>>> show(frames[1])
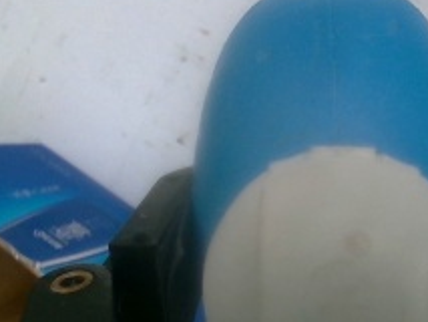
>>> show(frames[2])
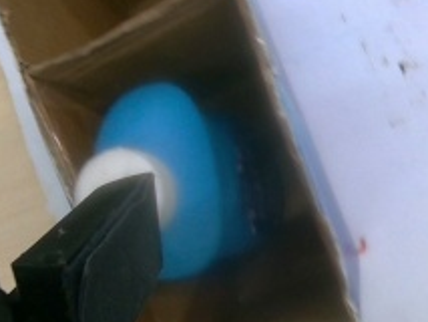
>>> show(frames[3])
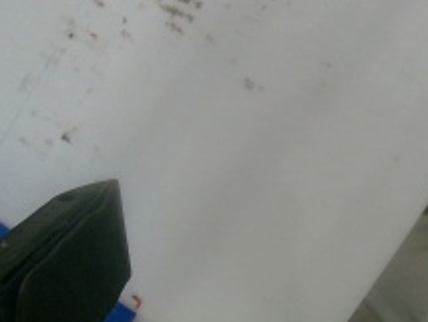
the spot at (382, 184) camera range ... 31.4 cm.
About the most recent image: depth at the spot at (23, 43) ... 35.6 cm.
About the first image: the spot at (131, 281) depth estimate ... 7.6 cm.
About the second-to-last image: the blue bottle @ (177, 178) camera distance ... 16.7 cm.
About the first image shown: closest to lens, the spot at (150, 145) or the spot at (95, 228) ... The spot at (95, 228).
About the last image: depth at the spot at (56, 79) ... 35.2 cm.
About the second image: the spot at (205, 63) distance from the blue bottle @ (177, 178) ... 10.6 cm.
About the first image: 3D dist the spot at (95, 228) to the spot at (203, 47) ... 18.8 cm.
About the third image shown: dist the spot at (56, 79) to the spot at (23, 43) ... 3.7 cm.
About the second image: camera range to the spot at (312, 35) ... 32.9 cm.
